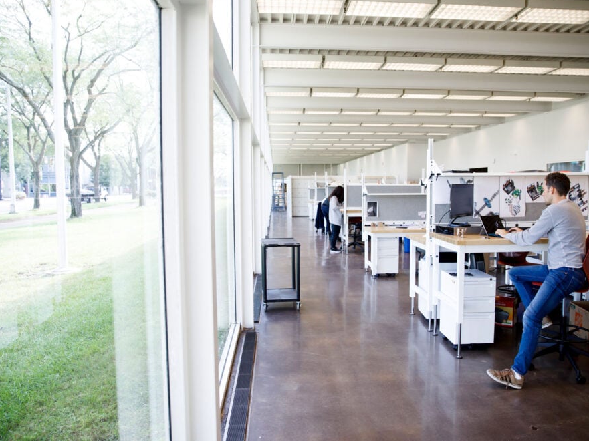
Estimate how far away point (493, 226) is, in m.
3.19
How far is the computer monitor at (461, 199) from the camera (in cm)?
364.6
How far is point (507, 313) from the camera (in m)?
3.48
